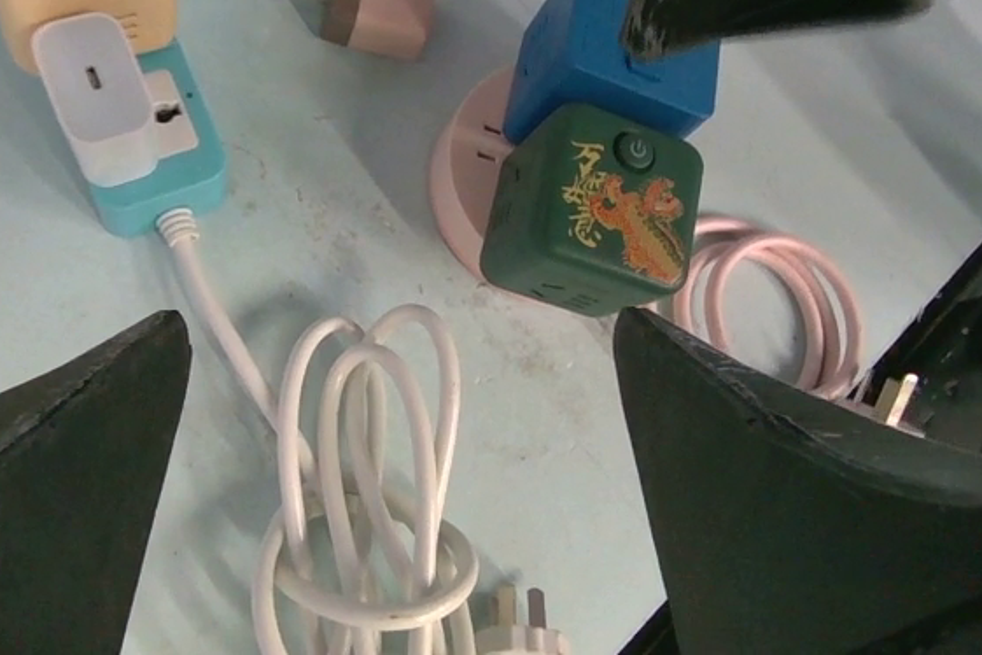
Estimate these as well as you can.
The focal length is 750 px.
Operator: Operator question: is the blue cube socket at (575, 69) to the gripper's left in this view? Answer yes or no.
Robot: No
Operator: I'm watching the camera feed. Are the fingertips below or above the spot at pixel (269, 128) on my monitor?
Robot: In the picture, the fingertips are below the spot at pixel (269, 128).
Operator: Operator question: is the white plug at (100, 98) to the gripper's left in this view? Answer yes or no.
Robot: Yes
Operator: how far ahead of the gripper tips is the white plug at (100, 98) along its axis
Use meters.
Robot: It's 0.096 meters.
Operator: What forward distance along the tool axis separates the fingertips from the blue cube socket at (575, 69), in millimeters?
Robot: It's 125 millimeters.
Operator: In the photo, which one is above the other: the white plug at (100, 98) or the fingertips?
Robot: The white plug at (100, 98) appears above the fingertips in the photo.
